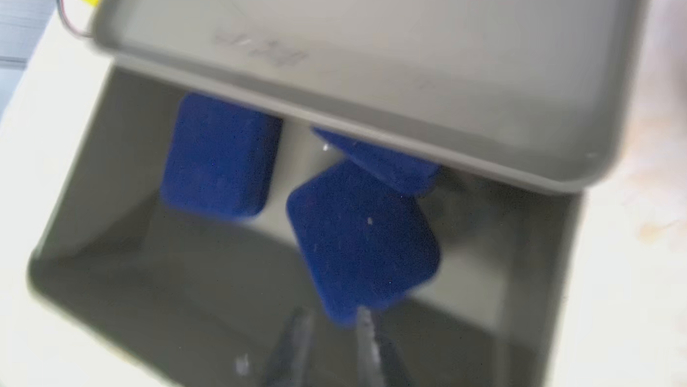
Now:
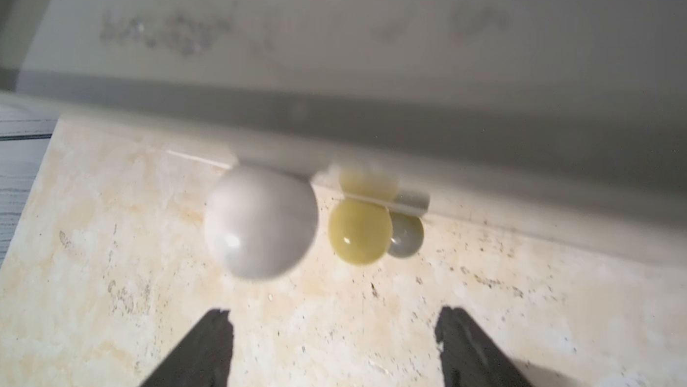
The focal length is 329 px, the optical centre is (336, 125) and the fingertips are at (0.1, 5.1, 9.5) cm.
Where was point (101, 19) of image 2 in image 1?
[212, 24]
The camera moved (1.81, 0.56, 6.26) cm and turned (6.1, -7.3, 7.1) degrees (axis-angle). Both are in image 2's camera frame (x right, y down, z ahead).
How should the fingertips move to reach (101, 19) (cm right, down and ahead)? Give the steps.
In image 1: (212, 24)
Lens distortion: small
Without the rotation = (212, 24) rotated by (-6.1, 7.3, -7.1) degrees = (252, 77)
Disparity in x = 252 - 101 = 151 px
Pixels from centre = 252 - 336 = -84 px
Depth = (focal length * move right - pixels from centre * move ahead) / disparity = (329 * 1.81 - (-84) * 6.26) / 151 = (595.49 - (-525.84)) / 151 = 1121.33 / 151 = 7.4 cm
Right of the camera ~ -5.3 cm
Down from the camera ~ -2.2 cm
From the fingertips = (right, down, depth) - fingertips = (-5.3, -2.2, 7.4) - (0.1, 5.1, 9.5) = (-5.4, -7.3, -2.1) cm
Would closing now pinch that exact spot? no
